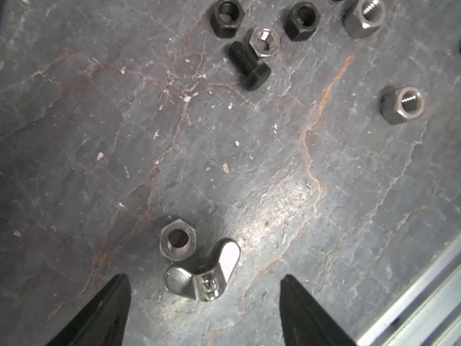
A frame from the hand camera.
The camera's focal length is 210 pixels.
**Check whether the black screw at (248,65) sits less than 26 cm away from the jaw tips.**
Yes.

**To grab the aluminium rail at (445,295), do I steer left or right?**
Right.

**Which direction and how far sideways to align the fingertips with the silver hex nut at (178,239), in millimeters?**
16 mm to the left.

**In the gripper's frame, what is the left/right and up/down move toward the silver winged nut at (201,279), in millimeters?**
1 mm to the right and 31 mm down.

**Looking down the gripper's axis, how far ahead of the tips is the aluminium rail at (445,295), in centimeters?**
4.2 cm.

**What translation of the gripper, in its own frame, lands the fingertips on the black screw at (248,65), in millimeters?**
33 mm to the right, 84 mm up and 95 mm forward.

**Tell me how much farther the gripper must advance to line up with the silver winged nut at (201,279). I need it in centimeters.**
2.8 cm.

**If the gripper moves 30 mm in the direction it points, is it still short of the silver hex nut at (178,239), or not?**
Yes.

